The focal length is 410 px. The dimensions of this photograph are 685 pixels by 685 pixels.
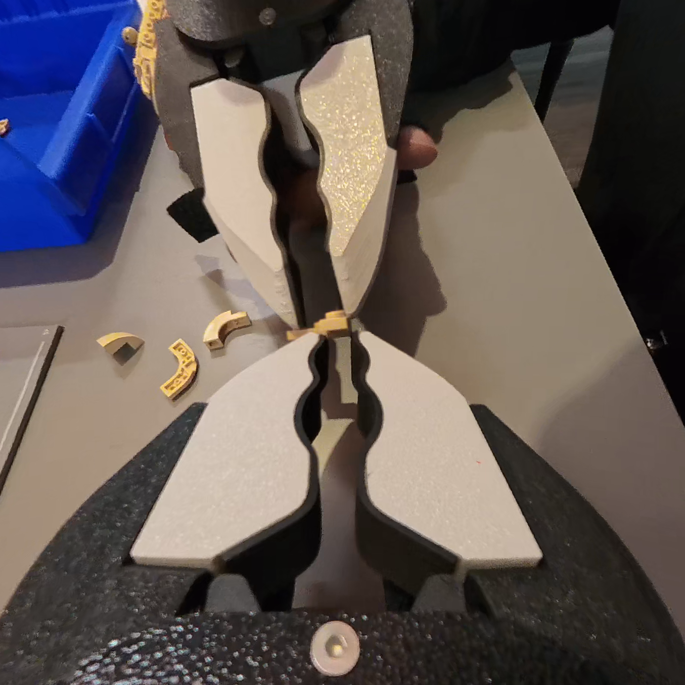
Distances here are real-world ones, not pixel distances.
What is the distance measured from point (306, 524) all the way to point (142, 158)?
1.058 feet

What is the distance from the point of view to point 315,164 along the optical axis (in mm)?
186

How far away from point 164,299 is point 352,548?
17.0 centimetres

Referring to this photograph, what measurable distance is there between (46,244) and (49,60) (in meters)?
0.19

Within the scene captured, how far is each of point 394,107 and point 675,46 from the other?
5.60 inches

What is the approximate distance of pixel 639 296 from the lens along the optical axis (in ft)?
0.69

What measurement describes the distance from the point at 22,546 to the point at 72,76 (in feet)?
1.22

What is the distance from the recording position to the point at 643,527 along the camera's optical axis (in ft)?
0.49

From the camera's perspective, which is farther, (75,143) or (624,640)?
(75,143)

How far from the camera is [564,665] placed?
0.04 metres

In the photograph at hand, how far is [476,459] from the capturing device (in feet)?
0.26

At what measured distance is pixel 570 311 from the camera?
204mm

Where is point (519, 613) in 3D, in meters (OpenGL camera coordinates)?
(0.024, -0.038, -0.054)

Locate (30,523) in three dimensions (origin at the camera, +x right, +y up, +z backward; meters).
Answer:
(-0.139, -0.081, -0.175)

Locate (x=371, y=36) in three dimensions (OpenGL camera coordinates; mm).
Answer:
(10, 101, -144)

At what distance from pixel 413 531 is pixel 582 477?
0.435ft

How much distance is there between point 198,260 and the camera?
0.25 meters

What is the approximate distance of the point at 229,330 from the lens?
8.56 inches

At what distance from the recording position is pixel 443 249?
0.23 m
